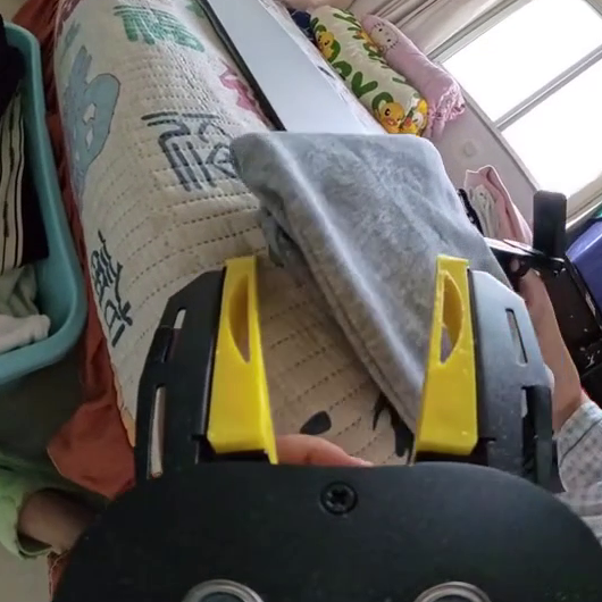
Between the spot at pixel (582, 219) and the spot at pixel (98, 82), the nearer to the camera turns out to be the spot at pixel (98, 82).
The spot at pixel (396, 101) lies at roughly 2.3 m from the camera.
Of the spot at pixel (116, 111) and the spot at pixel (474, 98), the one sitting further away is the spot at pixel (474, 98).
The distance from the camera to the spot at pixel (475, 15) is 2.4 m.
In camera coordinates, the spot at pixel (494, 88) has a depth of 2.8 m.
